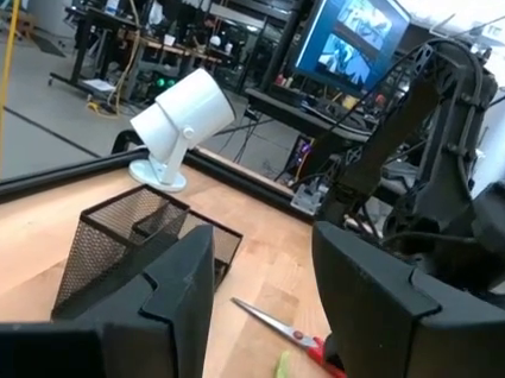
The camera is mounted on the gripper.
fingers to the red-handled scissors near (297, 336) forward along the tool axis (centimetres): 21.7
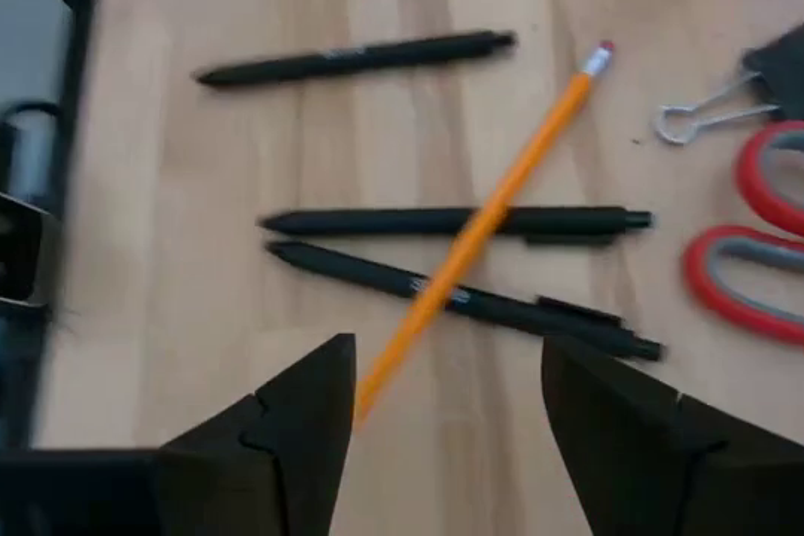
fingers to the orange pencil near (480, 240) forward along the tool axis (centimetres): 6.3
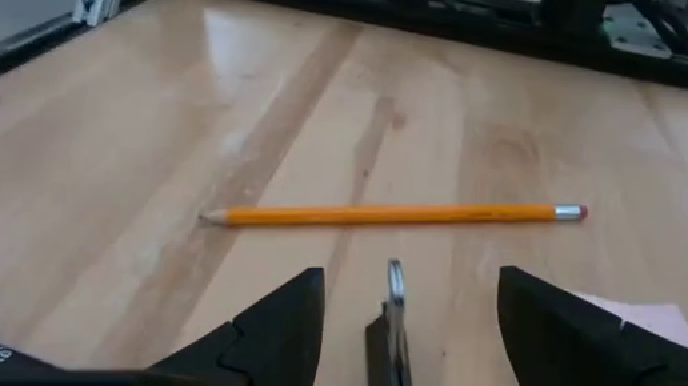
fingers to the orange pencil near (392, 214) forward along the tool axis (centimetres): 9.3
